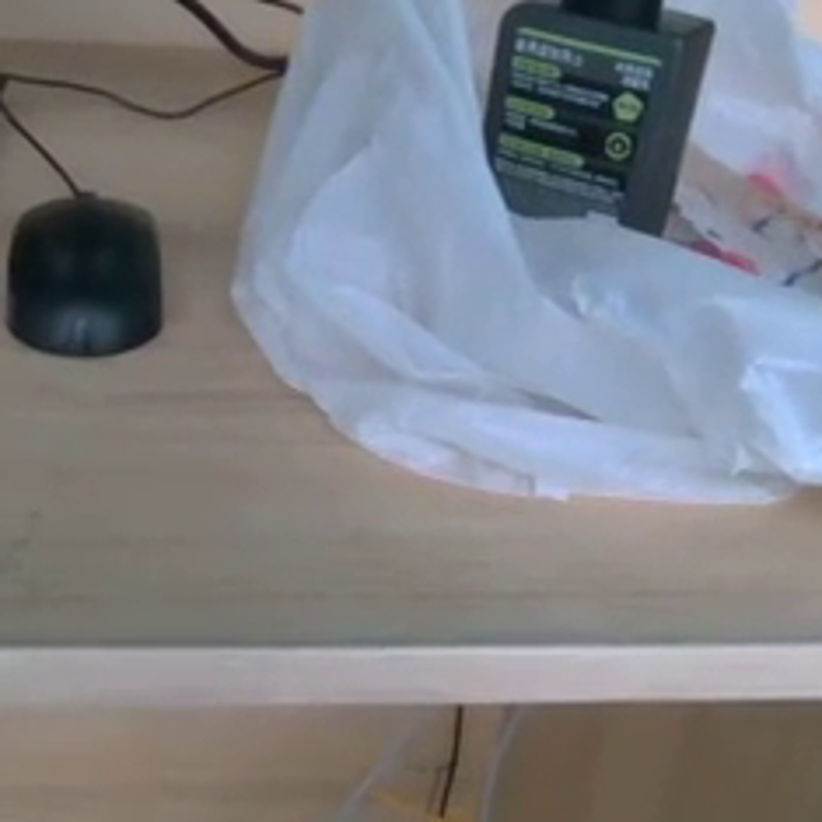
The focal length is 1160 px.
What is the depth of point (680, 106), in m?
0.373
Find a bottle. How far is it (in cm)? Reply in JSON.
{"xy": [603, 57], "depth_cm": 36.6}
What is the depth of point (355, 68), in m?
0.402
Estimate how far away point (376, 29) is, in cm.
39.1
